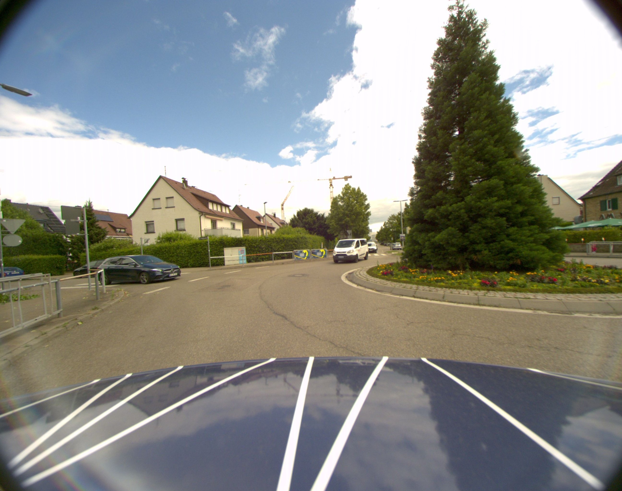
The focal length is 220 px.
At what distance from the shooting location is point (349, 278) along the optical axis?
10808mm

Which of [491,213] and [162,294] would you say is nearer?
[491,213]

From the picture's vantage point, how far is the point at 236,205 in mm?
42841

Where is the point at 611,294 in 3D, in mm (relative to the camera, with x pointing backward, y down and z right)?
(-5430, 1158, 7427)

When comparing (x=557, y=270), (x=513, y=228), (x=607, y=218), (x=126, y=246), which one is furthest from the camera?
(x=607, y=218)

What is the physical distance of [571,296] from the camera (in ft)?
17.7

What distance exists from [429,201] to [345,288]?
17.4 feet

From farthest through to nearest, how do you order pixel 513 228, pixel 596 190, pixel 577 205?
1. pixel 577 205
2. pixel 596 190
3. pixel 513 228

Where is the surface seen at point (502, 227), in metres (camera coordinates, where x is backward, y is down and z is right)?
(-7.74, -0.71, 6.75)

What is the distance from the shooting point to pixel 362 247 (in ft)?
62.9

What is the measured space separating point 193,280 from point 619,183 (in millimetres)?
48138

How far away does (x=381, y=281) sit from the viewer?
872 centimetres

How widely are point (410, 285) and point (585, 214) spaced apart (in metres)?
41.7

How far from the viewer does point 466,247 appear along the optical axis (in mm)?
8033

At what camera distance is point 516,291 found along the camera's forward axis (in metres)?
6.14

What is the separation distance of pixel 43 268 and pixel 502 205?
38796mm

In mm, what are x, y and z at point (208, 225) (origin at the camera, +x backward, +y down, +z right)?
(-27564, -2892, -13132)

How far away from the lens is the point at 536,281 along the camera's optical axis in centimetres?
663

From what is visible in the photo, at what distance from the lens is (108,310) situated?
6329 mm

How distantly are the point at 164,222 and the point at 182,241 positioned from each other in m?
7.62

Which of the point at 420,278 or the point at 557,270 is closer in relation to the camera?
the point at 420,278

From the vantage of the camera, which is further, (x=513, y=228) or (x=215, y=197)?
(x=215, y=197)

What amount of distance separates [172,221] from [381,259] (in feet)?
81.2
